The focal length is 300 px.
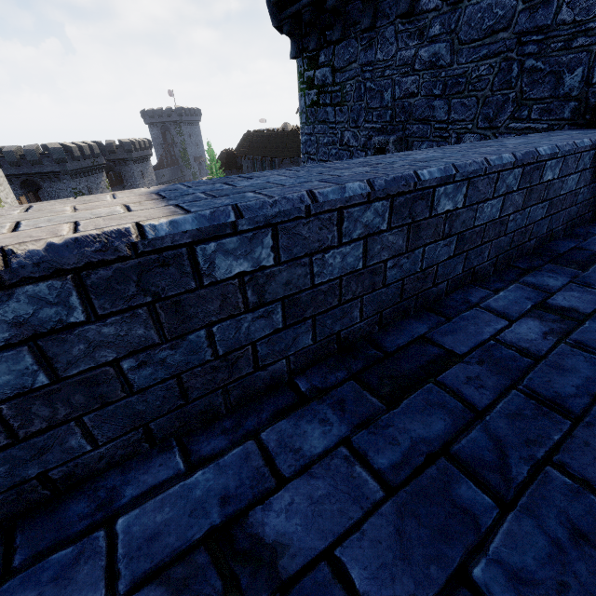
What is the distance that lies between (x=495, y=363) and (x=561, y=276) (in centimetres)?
155

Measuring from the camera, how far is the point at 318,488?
1.22 meters

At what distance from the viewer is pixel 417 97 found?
6332mm

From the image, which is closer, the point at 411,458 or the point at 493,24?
the point at 411,458

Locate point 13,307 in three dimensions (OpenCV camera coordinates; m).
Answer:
(-0.87, 0.03, 0.92)

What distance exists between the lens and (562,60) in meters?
4.39

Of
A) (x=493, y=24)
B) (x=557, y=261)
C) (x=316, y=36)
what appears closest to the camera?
(x=557, y=261)

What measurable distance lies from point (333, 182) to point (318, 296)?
23.5 inches

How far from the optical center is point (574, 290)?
8.01ft

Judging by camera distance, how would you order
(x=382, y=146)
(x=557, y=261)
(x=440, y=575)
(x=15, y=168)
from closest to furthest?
(x=440, y=575), (x=557, y=261), (x=382, y=146), (x=15, y=168)

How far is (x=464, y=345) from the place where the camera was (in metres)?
1.92

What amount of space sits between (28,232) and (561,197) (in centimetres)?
415

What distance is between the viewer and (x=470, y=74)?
5406 mm

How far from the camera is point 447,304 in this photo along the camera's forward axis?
7.69 feet

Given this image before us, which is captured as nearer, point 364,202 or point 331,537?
point 331,537

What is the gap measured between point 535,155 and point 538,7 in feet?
13.5

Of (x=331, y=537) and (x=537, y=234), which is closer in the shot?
(x=331, y=537)

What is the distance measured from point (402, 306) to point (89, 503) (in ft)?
6.57

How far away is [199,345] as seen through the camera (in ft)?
4.37

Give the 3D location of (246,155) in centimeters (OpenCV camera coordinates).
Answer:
(-861, -2366, 4966)

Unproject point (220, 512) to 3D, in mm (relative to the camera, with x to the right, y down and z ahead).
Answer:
(-301, 830, 1152)

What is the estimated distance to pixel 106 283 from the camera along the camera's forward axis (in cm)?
103

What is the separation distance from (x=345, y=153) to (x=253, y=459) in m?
8.84
